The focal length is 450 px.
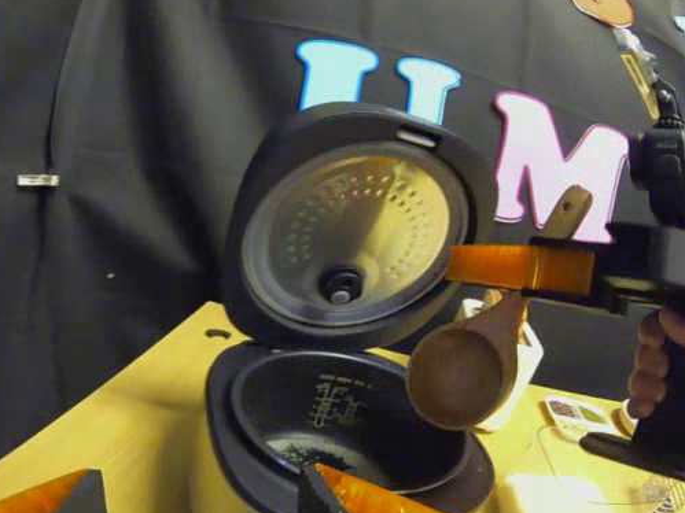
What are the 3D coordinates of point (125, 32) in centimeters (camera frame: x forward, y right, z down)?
(76.2, -42.9, -57.8)

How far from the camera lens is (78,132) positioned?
30.38 inches

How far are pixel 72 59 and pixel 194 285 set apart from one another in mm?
640

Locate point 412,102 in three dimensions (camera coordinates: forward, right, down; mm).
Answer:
(837, 159, -348)

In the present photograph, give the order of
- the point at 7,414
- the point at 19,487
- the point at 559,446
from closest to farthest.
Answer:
the point at 19,487 → the point at 559,446 → the point at 7,414

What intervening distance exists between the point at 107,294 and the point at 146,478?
0.634 meters

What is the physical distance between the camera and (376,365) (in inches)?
16.96

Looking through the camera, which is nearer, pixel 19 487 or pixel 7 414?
pixel 19 487

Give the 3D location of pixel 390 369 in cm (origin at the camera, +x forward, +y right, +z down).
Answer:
(42.8, 5.3, 12.6)

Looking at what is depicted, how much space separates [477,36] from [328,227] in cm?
74.3

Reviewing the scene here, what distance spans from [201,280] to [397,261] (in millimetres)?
594

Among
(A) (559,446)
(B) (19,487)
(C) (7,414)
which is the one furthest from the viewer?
(C) (7,414)

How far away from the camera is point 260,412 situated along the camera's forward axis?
391 mm

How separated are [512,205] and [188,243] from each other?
27.48 inches

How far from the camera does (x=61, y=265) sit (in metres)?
0.803

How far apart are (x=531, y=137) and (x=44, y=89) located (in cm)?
102.6

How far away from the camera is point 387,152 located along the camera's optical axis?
328 mm

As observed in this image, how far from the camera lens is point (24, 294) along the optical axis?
2.465 ft

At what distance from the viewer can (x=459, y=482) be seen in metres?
0.283

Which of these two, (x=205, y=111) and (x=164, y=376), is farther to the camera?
(x=205, y=111)

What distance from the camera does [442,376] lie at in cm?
26.8

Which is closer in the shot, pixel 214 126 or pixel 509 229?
pixel 214 126

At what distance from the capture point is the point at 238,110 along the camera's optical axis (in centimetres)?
82.2
